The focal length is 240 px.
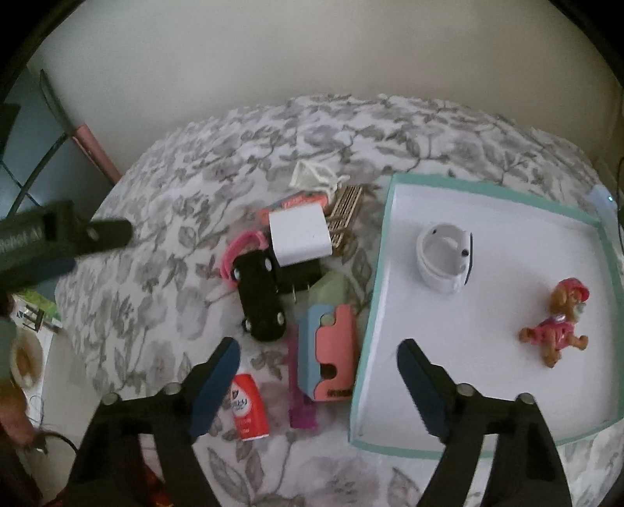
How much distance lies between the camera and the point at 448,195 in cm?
20.8

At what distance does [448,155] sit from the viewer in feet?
0.810

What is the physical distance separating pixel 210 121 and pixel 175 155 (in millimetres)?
154

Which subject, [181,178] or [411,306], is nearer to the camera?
[411,306]

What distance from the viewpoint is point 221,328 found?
0.210m

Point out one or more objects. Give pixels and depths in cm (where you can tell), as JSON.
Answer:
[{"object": "black toy car", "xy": [260, 296], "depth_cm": 18.5}, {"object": "teal-rimmed tray", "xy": [380, 273], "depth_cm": 17.1}, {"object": "blue-and-coral block", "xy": [328, 351], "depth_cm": 15.6}, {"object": "flowered bed", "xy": [164, 242], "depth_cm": 29.7}, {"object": "red-capped bottle", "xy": [247, 406], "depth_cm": 15.2}, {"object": "toy pup", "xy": [558, 322]}]

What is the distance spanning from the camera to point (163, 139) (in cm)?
60.2

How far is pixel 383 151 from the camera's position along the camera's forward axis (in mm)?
274

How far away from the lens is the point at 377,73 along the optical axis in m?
0.362

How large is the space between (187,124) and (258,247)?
27.18 inches

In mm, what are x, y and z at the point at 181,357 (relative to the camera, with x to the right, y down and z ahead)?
(-136, 82, 204)

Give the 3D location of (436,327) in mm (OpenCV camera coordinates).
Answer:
(91, 40, 164)

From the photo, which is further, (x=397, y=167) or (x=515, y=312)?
(x=397, y=167)

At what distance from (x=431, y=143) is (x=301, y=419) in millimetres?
344

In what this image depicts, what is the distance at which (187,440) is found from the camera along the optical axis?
4.8 centimetres

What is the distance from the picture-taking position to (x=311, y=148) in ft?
1.020

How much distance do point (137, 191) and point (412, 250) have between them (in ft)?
1.956

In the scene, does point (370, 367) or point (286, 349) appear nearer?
point (370, 367)
